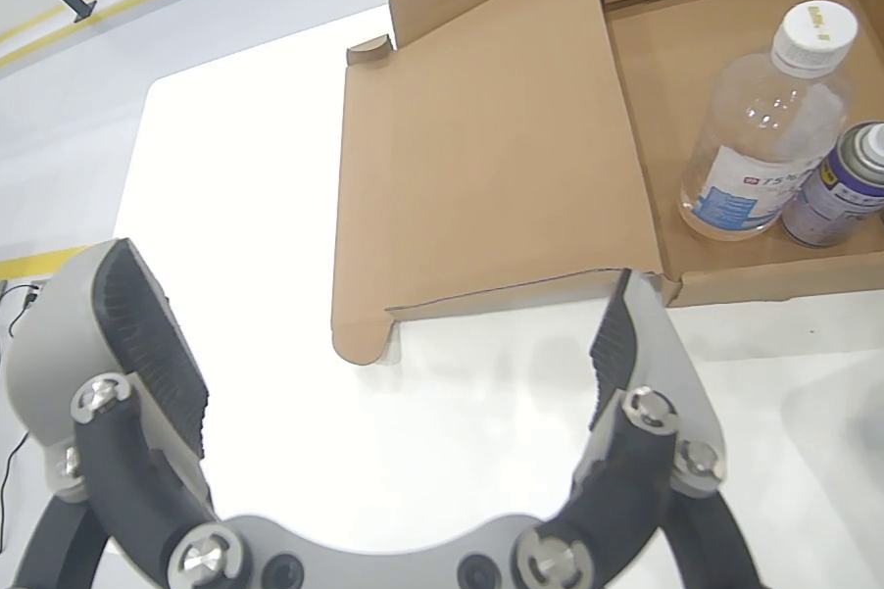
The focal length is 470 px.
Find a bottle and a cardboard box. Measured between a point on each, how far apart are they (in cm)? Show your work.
Bottle: at (779, 105), depth ≈ 22.4 cm
Cardboard box: at (518, 148), depth ≈ 38.1 cm
Difference across the image ≈ 8.7 cm
Depth difference = 38.1 − 22.4 = 15.7 cm
Total distance = √(difference across the image² + depth difference²) = √(8.7² + 15.7²) = 17.9 cm
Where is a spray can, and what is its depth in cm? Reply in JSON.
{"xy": [875, 162], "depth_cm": 23.4}
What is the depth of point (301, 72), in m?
0.575
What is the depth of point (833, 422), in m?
0.279
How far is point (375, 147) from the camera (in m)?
0.477
